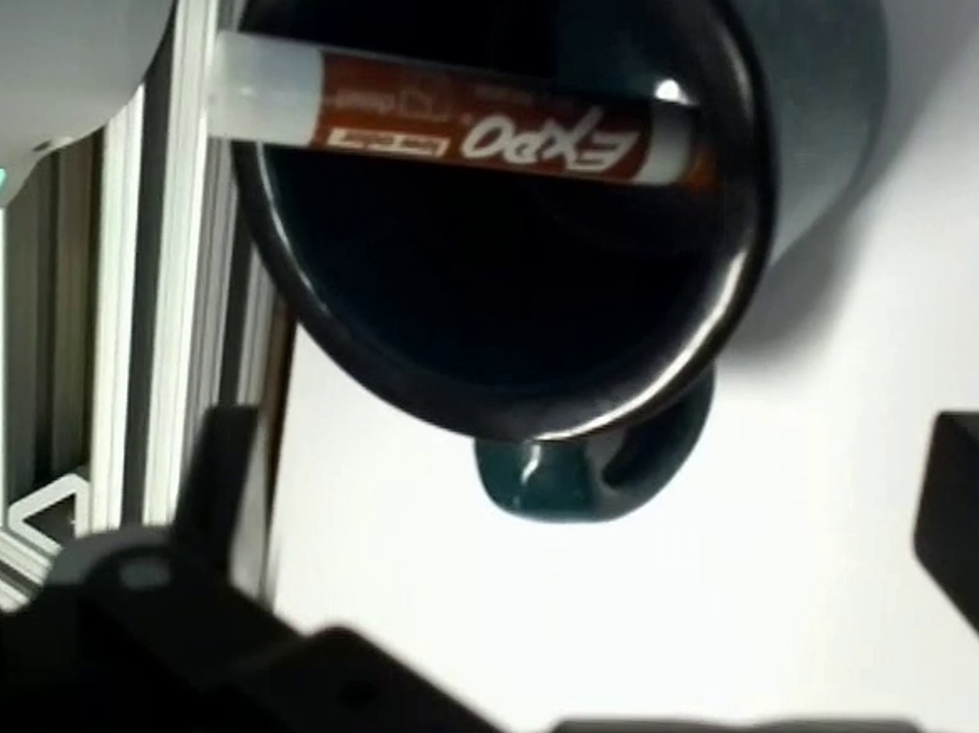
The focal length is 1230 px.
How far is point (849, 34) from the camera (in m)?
0.23
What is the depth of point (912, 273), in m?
0.26
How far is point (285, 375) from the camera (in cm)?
37.7
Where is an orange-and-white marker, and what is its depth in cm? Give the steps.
Pixel: (303, 94)
Edges: (455, 162), (470, 71)
Apparent size = √((470 - 455)² + (162 - 71)²) = 92 px
Physical size ≈ 1.6 cm
Depth = focal length × physical size / apparent size = 1230 × 1.6 / 92 = 21.4 cm
